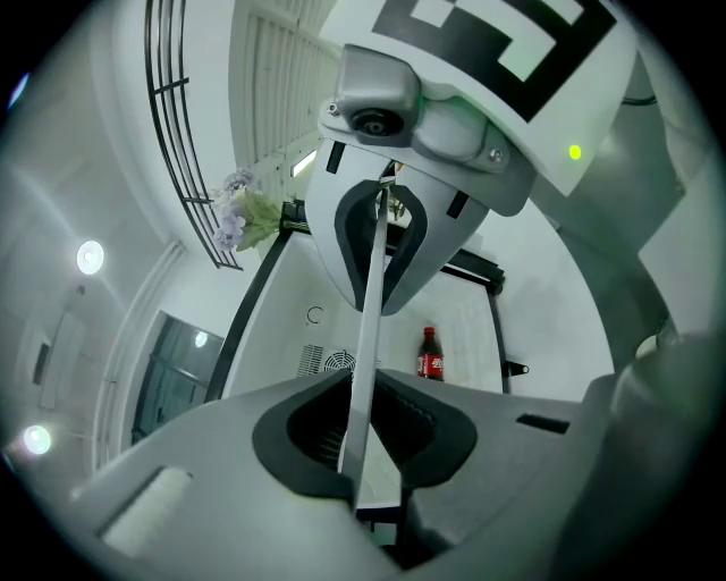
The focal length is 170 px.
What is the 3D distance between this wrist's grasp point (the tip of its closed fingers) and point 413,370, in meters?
0.38

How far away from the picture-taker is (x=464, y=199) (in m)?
0.09

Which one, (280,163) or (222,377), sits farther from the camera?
(280,163)

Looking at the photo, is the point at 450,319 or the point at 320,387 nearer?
the point at 320,387

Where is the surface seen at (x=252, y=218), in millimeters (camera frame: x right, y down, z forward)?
(-173, -111, 234)

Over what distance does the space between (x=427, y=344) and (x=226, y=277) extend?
3685 millimetres

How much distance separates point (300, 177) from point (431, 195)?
3.93 m

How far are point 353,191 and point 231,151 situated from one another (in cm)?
219.9

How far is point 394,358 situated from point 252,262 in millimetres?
3075

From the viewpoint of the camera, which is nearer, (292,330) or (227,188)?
(227,188)

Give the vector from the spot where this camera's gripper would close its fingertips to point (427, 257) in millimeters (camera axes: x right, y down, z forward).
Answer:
(35, -74, -3)

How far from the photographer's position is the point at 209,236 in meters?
2.24

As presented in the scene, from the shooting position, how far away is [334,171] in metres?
0.09

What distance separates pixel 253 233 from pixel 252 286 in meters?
0.10

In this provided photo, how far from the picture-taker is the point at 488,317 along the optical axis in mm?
306

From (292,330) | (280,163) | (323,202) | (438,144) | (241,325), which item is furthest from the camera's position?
(280,163)

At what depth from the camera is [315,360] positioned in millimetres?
383

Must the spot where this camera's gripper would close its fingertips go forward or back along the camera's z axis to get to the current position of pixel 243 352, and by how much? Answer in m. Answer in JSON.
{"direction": "forward", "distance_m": 0.070}

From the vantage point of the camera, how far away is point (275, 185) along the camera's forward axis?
7.648ft

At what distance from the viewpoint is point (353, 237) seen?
0.12 metres

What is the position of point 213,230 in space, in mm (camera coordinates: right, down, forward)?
(-2362, -921, 2158)

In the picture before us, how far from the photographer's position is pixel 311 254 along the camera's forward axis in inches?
12.41

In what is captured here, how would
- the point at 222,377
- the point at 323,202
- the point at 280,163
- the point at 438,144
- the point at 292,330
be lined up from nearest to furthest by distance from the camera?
the point at 438,144
the point at 323,202
the point at 222,377
the point at 292,330
the point at 280,163

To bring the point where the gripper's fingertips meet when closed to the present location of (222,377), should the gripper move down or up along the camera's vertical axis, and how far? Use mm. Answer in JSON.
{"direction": "down", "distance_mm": 53}

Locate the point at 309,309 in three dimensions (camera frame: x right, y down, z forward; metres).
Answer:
(-0.138, 0.055, 0.437)

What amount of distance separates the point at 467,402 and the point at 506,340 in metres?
0.36

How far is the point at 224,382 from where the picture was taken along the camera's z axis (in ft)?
0.50
